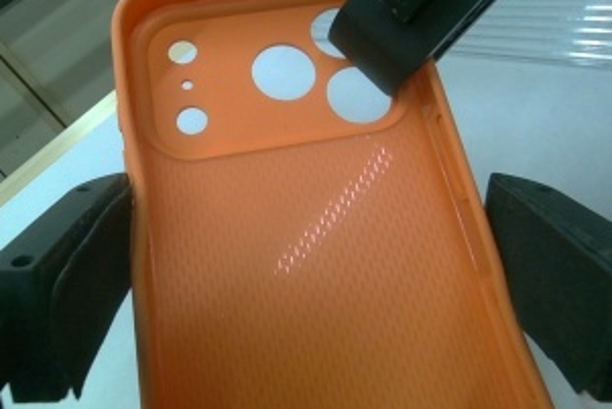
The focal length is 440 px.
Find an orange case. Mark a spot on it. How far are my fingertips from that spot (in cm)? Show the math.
Where the fingertips would meet: pixel (305, 196), depth ≈ 11.2 cm
Orange case: pixel (322, 302), depth ≈ 8.4 cm
Forward = object depth - fingertip depth = 8.4 - 11.2 = -2.8 cm
Right of the fingertips ≈ 0.1 cm
Down from the fingertips ≈ 1.9 cm
Distance = √(forward² + right² + down²) = √((-2.8)² + 0.1² + 1.9²) = 3.4 cm
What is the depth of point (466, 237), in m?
0.088
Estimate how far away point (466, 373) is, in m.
0.080
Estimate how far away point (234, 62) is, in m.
0.101
